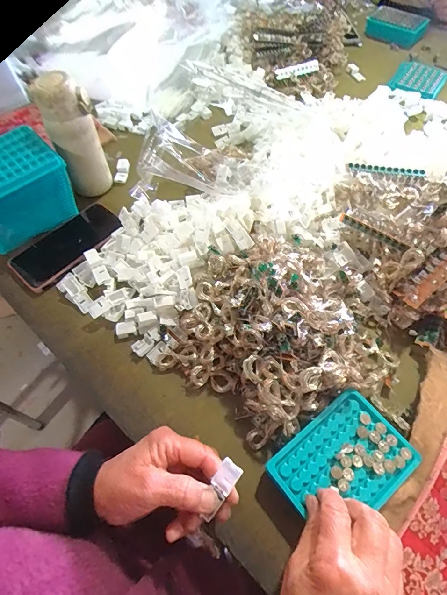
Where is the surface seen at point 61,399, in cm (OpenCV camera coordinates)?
(-52.8, 33.2, 110.5)

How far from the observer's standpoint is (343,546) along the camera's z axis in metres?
0.25

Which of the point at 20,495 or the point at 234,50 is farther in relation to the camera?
the point at 234,50

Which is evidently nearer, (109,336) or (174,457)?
(174,457)

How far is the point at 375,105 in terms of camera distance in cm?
68.8

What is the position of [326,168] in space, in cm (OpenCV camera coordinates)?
(16.4, -20.6, 54.2)

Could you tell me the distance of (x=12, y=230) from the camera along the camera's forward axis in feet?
1.56

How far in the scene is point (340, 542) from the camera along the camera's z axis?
25.2cm

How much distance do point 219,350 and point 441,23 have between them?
42.53 inches

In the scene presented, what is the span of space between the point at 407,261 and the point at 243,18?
0.76 meters

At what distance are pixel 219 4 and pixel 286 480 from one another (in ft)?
3.54

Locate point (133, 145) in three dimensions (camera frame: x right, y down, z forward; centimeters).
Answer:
(-17.9, -30.5, 68.1)

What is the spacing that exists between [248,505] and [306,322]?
0.655 feet

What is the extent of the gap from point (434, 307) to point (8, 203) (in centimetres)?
56.5

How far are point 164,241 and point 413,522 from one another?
0.43 metres

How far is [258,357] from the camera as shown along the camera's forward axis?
37.0 centimetres

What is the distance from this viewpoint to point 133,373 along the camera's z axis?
424mm

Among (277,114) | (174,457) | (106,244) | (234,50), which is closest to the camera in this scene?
(174,457)

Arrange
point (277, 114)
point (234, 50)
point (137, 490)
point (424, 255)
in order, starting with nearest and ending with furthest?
point (137, 490), point (424, 255), point (277, 114), point (234, 50)

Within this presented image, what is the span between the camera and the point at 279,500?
0.35 meters

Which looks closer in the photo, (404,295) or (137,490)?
(137,490)

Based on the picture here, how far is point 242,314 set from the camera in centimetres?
39.8

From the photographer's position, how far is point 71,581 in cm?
25.7
